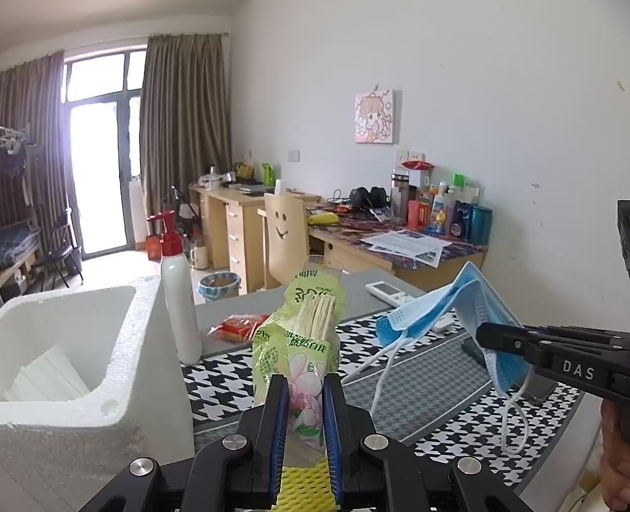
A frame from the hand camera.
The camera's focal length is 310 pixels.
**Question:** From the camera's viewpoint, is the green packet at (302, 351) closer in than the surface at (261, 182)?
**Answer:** yes

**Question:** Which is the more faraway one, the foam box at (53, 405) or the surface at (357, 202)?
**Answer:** the surface at (357, 202)

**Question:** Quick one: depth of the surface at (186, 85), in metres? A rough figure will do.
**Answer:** about 3.12 metres

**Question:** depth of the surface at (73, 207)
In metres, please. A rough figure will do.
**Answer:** about 2.84 metres

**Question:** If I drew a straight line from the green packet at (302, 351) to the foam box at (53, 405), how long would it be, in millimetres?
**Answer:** about 123 millimetres

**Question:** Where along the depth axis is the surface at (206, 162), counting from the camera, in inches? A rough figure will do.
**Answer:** about 140 inches

